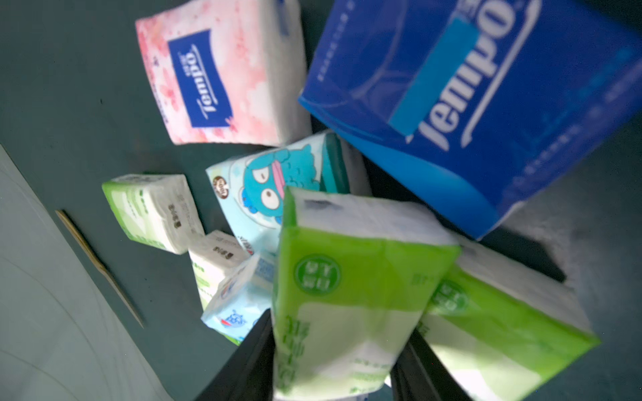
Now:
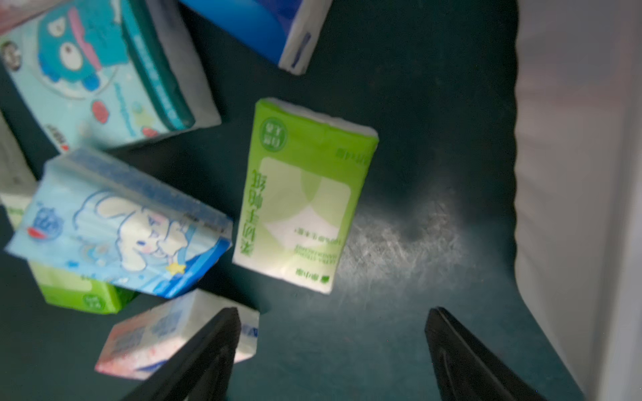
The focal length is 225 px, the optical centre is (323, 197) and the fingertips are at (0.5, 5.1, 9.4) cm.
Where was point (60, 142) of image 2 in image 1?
[247, 247]
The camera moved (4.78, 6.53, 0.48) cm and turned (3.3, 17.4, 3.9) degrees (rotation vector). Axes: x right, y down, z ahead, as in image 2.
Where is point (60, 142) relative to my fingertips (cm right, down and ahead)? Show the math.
Match in image 1: (247, 247)
Lens distortion: small
With the camera's turn undone = (247, 247) rotated by (-3.3, -17.4, -3.9) degrees = (162, 279)
Disparity in y = 279 - 142 = 137 px
Pixels from centre = 279 - 197 = 82 px
Depth = (focal length · move down - pixels from centre · move ahead) / disparity = (225 · 6.53 - 82 · 0.48) / 137 = (1469.25 - 39.36) / 137 = 1429.89 / 137 = 10.4 cm
Right of the camera = (x - centre x) · depth / focal length = (60 - 323) · 10.4 / 225 = -12.2 cm
Down from the camera = (y - centre y) · depth / focal length = (142 - 197) · 10.4 / 225 = -2.5 cm
Offset = (right, down, depth) - fingertips = (-12.2, -2.5, 10.4) - (0.5, 5.1, 9.4) = (-12.7, -7.6, 1.0) cm
Would closing now pinch that exact spot? no
